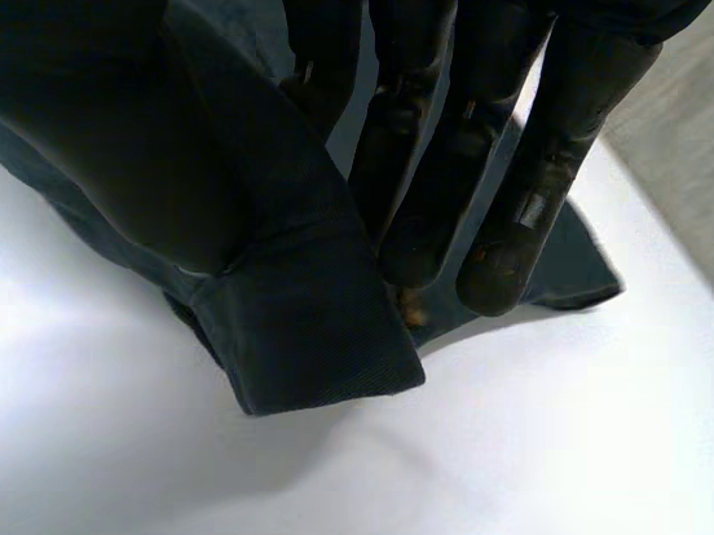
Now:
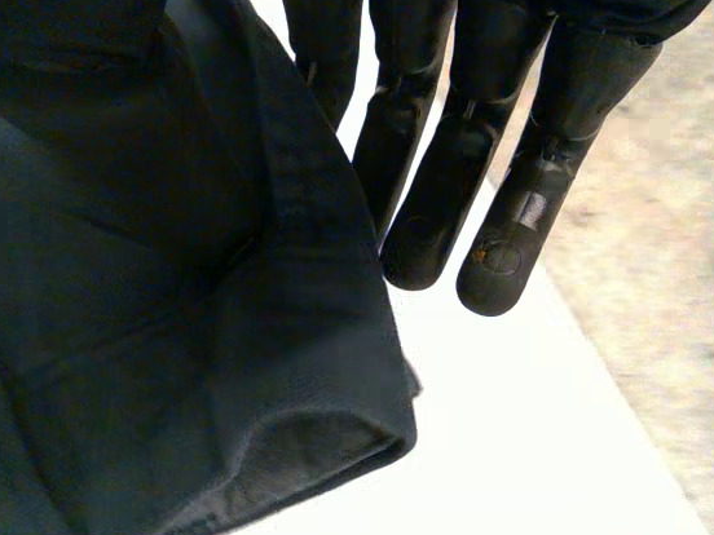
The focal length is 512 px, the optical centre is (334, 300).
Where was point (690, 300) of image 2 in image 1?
out of view
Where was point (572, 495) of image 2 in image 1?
out of view
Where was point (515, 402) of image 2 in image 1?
[701, 473]
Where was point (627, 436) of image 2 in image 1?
out of view
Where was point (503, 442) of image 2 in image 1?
[691, 524]
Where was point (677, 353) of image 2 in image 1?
out of view
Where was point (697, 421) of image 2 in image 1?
out of view
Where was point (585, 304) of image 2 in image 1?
out of view
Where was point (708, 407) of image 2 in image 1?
out of view
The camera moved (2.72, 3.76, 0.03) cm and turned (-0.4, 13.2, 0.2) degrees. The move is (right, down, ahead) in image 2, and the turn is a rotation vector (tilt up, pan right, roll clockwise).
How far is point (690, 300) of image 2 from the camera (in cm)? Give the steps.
In image 1: out of view, so can't triangulate
Depth by eye ≈ 54.6 cm
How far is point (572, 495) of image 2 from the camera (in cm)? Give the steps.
In image 1: out of view, so can't triangulate
Depth by eye ≈ 39.7 cm
